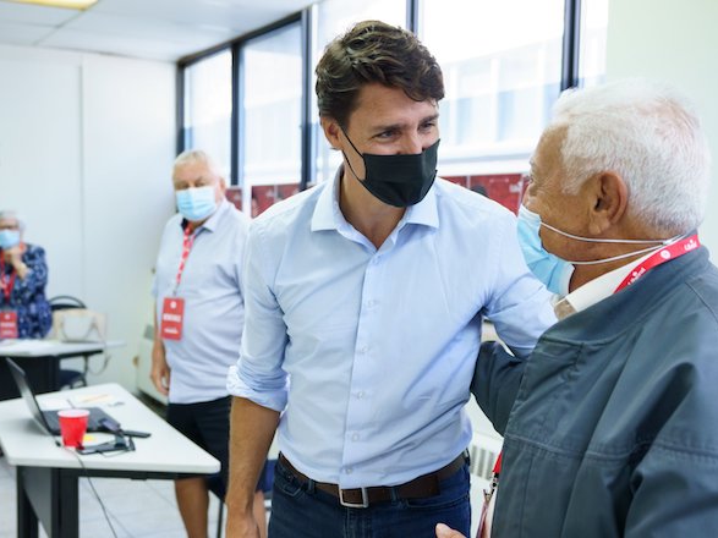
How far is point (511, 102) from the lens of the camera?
3476 millimetres

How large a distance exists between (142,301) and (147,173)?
3.53 feet

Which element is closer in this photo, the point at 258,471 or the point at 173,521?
the point at 258,471

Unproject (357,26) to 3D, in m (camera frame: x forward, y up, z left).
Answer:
(1.44, 0.44, 0.00)

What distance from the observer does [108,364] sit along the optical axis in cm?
651

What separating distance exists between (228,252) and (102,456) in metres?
1.01

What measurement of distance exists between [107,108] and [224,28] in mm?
1549

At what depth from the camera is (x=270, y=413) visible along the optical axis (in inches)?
64.8

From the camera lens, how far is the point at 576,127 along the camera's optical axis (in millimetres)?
967

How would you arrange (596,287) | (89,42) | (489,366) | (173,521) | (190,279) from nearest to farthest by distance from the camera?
(596,287) < (489,366) < (190,279) < (173,521) < (89,42)

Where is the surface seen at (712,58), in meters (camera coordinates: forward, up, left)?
(2.20, 0.58, -0.98)

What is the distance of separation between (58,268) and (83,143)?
3.34ft

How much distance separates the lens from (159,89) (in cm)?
660

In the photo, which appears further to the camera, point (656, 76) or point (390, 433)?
point (656, 76)

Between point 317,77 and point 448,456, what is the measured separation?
764 mm

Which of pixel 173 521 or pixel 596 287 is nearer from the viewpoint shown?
pixel 596 287

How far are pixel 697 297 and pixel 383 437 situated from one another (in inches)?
28.3

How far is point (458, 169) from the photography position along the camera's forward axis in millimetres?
3756

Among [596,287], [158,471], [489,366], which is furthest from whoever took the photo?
[158,471]

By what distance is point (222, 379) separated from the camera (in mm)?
3035

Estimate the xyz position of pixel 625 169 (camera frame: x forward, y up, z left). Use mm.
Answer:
(928, 116, -311)

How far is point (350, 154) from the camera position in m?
1.52

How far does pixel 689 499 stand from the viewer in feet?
2.51
